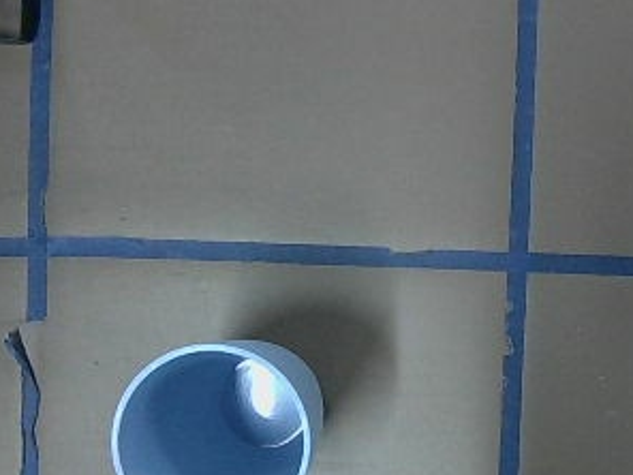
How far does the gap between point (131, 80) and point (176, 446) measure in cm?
18.4

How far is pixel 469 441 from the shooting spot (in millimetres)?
489

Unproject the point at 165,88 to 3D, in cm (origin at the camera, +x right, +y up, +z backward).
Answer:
(-7.4, 7.4, -51.3)

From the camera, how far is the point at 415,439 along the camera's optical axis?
494 mm

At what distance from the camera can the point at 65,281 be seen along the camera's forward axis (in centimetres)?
52.0

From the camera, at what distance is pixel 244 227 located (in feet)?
1.663

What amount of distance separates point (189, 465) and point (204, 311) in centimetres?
8.3

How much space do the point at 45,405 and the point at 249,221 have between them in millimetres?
138

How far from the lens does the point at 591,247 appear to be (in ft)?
1.576

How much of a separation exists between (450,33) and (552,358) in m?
0.170

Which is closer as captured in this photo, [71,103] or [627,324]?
[627,324]

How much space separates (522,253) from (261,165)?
137mm

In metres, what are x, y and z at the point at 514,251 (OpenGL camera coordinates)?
(0.098, -0.007, -0.486)

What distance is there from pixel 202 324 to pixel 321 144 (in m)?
0.108

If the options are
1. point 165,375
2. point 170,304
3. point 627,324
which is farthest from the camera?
point 170,304

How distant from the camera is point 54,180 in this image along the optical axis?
1.710 ft

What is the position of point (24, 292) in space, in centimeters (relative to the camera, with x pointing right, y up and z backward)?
(-14.4, -2.8, -52.3)

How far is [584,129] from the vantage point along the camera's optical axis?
481 millimetres

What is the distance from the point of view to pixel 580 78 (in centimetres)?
48.1

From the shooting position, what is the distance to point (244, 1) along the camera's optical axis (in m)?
0.507

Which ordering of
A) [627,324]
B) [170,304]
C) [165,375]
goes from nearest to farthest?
[165,375] < [627,324] < [170,304]

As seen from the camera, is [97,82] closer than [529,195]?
No

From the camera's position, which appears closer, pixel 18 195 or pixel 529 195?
pixel 529 195
